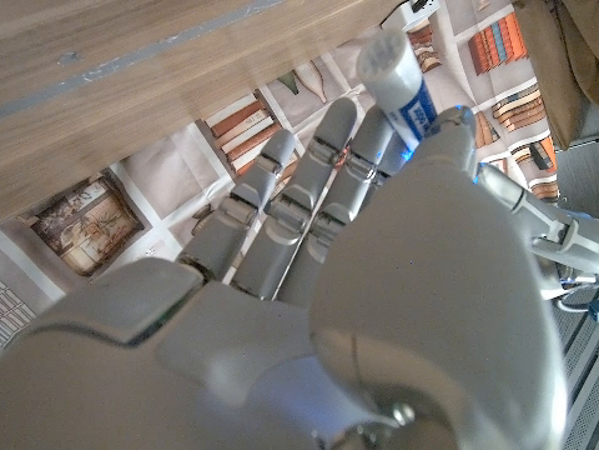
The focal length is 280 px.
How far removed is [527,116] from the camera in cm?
82.3

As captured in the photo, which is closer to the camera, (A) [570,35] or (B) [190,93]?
(B) [190,93]

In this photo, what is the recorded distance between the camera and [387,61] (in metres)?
0.086

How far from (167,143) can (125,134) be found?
0.111m

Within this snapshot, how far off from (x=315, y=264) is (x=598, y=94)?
192.2 cm

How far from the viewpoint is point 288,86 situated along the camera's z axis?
2.043 feet

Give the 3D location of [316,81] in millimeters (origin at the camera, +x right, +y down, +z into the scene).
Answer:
(41, -302, 646)

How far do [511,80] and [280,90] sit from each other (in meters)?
0.698

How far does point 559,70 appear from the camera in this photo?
1.322 metres

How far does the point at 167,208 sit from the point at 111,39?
0.315 metres

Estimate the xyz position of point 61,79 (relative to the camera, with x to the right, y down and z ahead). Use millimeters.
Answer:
(-204, -115, 252)

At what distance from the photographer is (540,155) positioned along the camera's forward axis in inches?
33.67

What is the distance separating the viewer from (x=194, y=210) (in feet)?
1.785

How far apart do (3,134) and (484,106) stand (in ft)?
3.403

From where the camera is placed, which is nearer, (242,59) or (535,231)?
(535,231)

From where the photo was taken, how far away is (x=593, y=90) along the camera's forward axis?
1.275 metres

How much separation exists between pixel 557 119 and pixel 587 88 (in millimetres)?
168

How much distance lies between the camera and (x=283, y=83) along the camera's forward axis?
0.620 meters

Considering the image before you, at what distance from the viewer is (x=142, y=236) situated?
1.661ft

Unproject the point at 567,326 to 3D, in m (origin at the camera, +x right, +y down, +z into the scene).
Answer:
(1.239, 0.435, 1.215)

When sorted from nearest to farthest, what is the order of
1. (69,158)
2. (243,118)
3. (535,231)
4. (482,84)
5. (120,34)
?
(535,231) → (120,34) → (69,158) → (243,118) → (482,84)

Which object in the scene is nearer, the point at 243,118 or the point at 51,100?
the point at 51,100

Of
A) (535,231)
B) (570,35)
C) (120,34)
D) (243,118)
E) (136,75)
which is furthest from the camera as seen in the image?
(570,35)
